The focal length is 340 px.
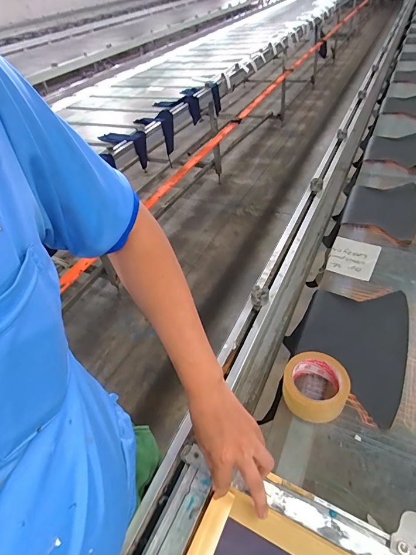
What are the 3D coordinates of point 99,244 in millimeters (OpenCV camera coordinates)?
(-119, -36, 369)

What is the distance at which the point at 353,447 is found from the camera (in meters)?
0.514

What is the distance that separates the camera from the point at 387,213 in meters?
0.975

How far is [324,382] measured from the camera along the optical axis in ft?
1.992

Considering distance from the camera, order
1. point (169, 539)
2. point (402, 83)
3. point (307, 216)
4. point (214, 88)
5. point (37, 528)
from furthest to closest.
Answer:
point (214, 88) → point (402, 83) → point (307, 216) → point (169, 539) → point (37, 528)

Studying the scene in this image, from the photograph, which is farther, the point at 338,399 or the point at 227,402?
the point at 338,399

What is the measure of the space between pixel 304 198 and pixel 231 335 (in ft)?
1.803

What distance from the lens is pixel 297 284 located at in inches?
30.80

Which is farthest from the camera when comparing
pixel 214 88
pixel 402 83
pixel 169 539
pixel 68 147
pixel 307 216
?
pixel 214 88

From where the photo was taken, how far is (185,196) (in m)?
2.559

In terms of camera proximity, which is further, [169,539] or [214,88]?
[214,88]

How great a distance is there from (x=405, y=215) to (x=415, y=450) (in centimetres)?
68.1

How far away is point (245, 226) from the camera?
2.212 m

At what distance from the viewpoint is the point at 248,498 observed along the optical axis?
0.460 m

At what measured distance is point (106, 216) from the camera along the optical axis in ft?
1.146

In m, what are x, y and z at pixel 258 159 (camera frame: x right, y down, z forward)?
(0.400, -0.927, 2.666)

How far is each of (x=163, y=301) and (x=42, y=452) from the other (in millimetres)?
215

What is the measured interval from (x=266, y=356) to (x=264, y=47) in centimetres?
226.9

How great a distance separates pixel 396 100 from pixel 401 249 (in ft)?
3.711

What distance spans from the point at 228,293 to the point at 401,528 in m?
1.537

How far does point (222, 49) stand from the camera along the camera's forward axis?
2.330 m

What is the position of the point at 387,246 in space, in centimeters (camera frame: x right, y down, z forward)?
(44.1, -7.7, 83.0)

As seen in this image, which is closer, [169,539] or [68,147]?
[68,147]
